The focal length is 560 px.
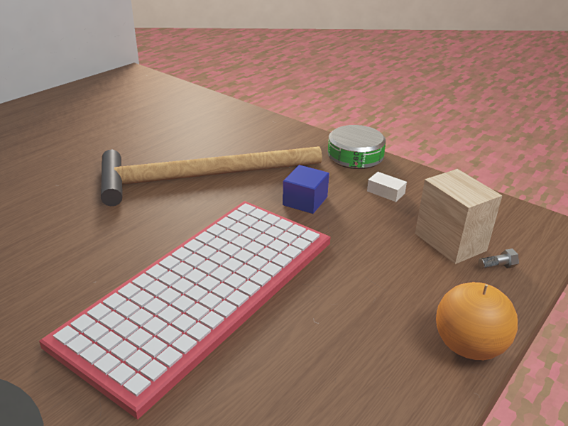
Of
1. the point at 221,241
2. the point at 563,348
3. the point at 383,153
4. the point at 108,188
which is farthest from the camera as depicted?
the point at 563,348

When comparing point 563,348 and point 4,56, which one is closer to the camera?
point 4,56

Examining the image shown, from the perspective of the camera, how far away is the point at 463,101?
2756mm

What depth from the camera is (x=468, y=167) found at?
2198 millimetres

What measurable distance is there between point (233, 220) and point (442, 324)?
28.0 cm

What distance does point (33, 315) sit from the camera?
56.2cm

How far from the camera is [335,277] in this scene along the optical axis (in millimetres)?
621

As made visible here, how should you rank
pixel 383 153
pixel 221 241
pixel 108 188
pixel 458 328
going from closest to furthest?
pixel 458 328, pixel 221 241, pixel 108 188, pixel 383 153

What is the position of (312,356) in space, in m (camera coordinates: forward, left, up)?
(0.525, -0.026, -0.134)

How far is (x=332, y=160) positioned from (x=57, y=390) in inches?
19.64

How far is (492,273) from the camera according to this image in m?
0.63

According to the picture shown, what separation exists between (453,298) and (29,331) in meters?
0.40

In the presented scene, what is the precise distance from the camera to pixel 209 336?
52.5 cm

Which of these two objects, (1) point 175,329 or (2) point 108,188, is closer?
(1) point 175,329

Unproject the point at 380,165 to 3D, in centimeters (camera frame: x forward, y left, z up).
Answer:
(83.5, -14.3, 7.0)

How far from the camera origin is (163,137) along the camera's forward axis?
0.90m

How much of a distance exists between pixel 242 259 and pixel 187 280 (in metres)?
0.07

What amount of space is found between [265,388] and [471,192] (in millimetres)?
317

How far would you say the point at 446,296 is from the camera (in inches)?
20.56

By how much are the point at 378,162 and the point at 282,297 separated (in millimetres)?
321

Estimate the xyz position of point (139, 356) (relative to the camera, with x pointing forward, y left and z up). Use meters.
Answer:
(0.499, 0.128, -0.127)

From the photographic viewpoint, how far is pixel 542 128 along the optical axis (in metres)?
2.51
